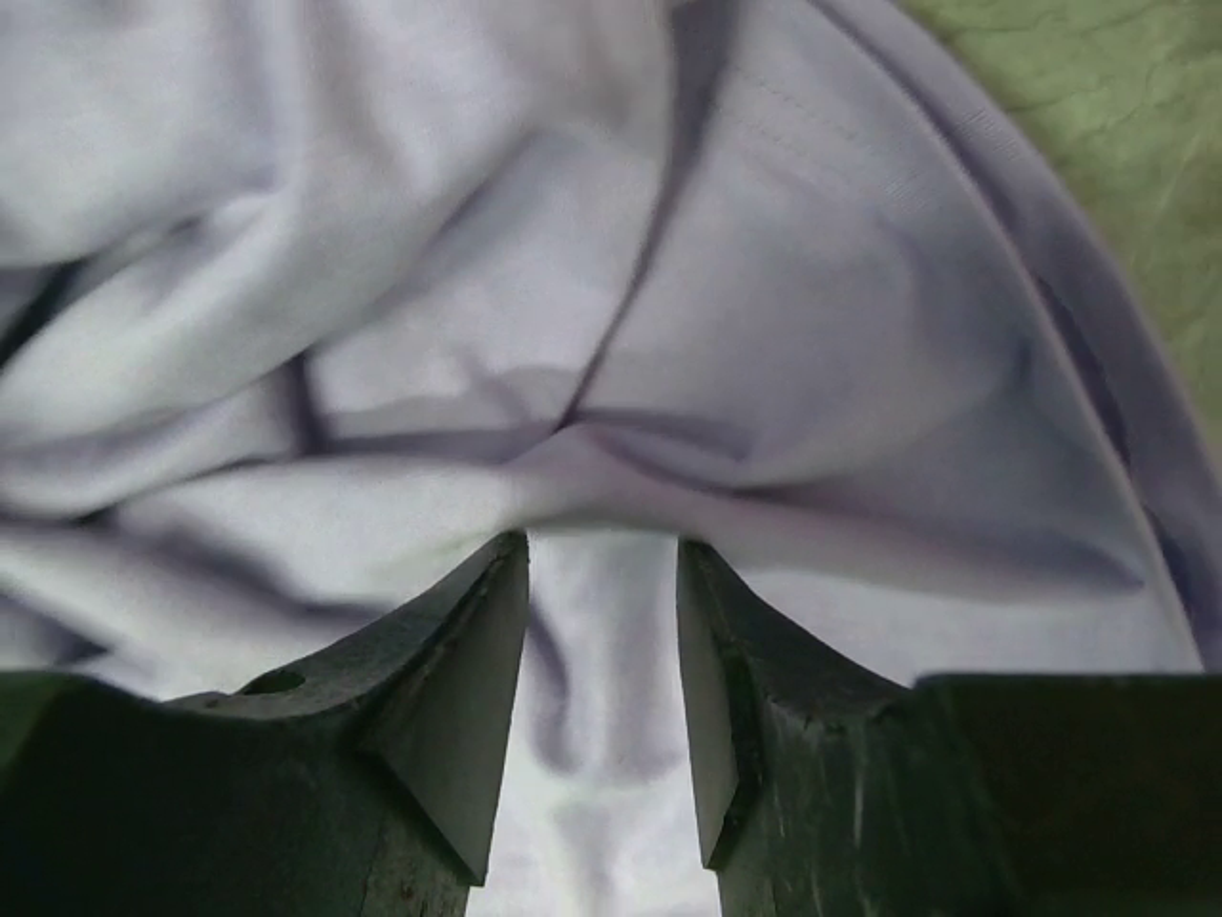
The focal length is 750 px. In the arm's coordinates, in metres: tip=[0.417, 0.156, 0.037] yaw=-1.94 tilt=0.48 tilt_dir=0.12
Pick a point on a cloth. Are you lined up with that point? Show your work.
Cloth: at (379, 285)
Going straight down, the gripper lands at: (601, 544)
Offset right in the image ≈ -0.039 m
Offset up in the image ≈ 0.051 m
Image right, in the arm's axes = (cos(yaw), sin(yaw)) = (cos(-1.94), sin(-1.94)) = (-0.361, -0.933)
Image up, in the arm's axes = (-sin(yaw), cos(yaw)) = (0.933, -0.361)
Move = offset right × image right + offset up × image up = -0.039 × (-0.361, -0.933) + 0.051 × (0.933, -0.361) = (0.062, 0.018) m
Goal = tip + move = (0.417, 0.156) + (0.062, 0.018) = (0.479, 0.174) m
Distance to move = √(0.062² + 0.018²) = 0.065 m
Lined up (within 0.02 m)? 0.065 ≥ 0.02, so no
